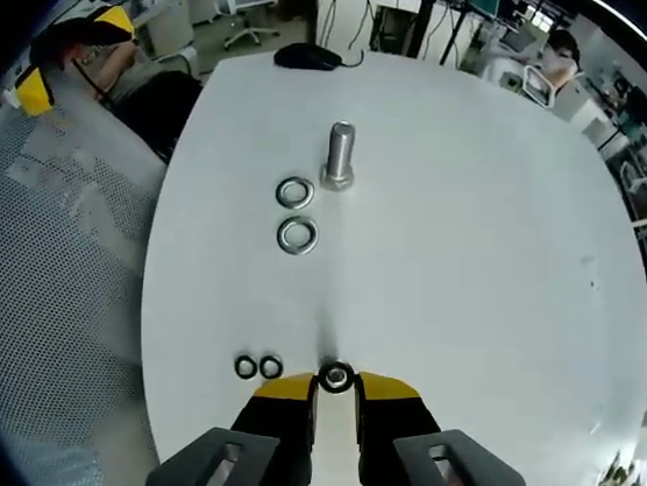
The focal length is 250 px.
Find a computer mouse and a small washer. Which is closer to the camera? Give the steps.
Computer mouse: pixel (296, 56), depth ≈ 28.1 cm
Small washer: pixel (291, 182), depth ≈ 22.3 cm
Compare the depths: 22.3 < 28.1
Closer to the camera: small washer
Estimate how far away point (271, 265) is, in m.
0.198
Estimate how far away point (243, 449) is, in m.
0.051
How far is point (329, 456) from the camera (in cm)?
15.1
